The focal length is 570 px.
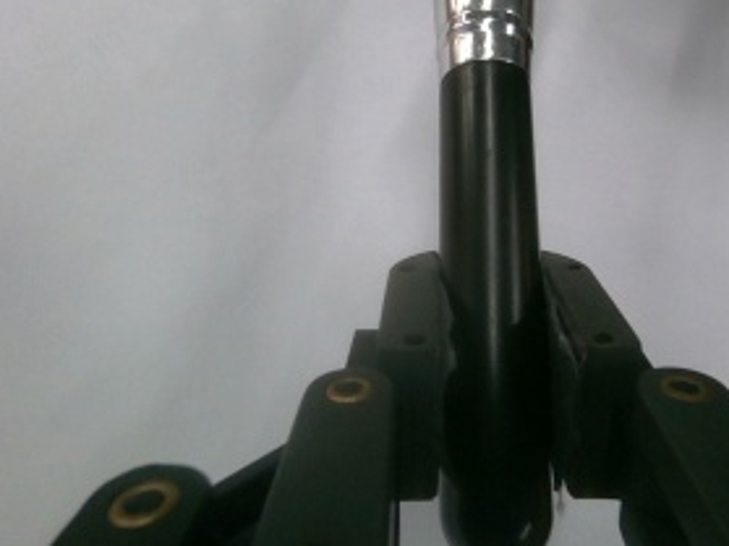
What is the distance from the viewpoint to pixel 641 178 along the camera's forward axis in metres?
0.190

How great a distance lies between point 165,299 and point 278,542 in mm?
114

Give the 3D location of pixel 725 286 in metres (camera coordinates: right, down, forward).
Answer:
(0.119, 0.004, 0.174)

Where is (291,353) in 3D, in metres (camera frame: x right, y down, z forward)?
(-0.018, 0.021, 0.152)

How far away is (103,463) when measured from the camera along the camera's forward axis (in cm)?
13.6

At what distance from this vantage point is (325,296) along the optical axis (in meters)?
0.159

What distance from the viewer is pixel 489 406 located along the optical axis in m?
0.081

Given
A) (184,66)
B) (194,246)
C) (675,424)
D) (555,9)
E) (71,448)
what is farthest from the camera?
(555,9)

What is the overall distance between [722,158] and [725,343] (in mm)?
77

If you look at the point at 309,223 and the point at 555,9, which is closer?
the point at 309,223

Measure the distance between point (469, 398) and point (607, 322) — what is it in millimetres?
23

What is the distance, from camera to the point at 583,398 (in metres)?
0.070

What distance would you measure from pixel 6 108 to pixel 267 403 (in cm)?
11.5

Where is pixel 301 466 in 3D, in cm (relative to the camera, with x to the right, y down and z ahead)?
(-0.6, 1.9, 5.8)

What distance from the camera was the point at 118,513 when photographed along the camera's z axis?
0.058 metres

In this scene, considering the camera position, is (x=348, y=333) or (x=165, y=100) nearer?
(x=348, y=333)

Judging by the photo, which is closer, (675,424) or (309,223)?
(675,424)

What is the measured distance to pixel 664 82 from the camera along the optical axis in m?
0.212

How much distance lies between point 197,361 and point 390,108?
102 mm

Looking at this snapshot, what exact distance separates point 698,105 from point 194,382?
0.679ft

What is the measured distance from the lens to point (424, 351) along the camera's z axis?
7.2cm

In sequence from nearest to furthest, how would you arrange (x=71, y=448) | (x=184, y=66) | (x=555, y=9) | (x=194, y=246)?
1. (x=71, y=448)
2. (x=194, y=246)
3. (x=184, y=66)
4. (x=555, y=9)

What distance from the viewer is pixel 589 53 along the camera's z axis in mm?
214
